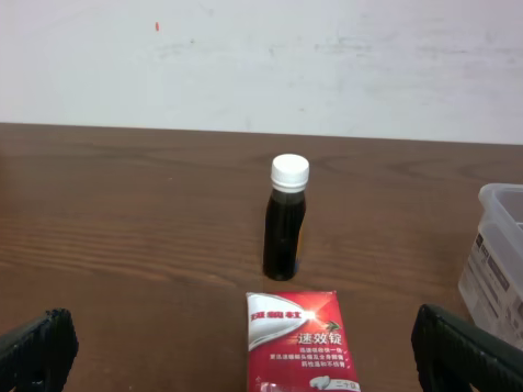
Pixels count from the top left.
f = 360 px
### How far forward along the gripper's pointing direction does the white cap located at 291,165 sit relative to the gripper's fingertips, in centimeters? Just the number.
19.2

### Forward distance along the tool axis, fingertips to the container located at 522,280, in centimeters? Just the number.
11.1

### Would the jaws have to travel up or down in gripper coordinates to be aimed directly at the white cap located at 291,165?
down

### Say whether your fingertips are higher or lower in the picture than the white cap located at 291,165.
Lower.

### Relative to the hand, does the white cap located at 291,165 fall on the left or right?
right

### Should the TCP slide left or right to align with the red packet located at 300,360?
right

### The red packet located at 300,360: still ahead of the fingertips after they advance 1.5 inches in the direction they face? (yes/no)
Yes.

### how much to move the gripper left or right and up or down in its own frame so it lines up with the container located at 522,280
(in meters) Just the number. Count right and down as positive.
[+0.186, +0.076]

